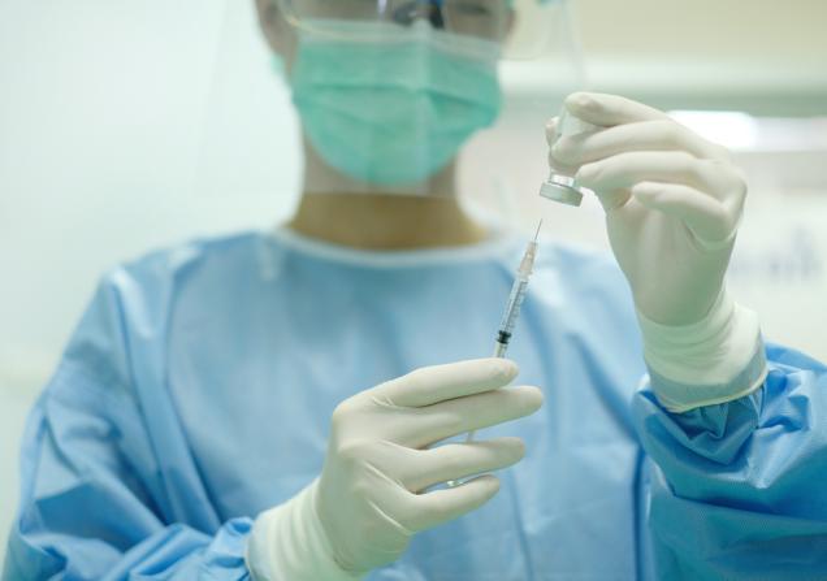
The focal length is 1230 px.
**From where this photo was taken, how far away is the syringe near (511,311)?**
From the lens, the syringe near (511,311) is about 27.0 in away.

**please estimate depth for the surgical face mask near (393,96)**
The range from the camera to the surgical face mask near (393,96) is 33.4 in.

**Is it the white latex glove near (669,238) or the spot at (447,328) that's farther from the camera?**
Given the white latex glove near (669,238) and the spot at (447,328), the farther one from the lens is the spot at (447,328).

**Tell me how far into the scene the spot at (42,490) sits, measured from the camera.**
The spot at (42,490) lies at roughly 30.1 in from the camera.

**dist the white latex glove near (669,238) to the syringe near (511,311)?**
distance from the white latex glove near (669,238) to the syringe near (511,311) is roughly 3.7 in

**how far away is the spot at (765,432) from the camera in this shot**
Relative to the camera, the spot at (765,432) sits at a depth of 26.8 in.

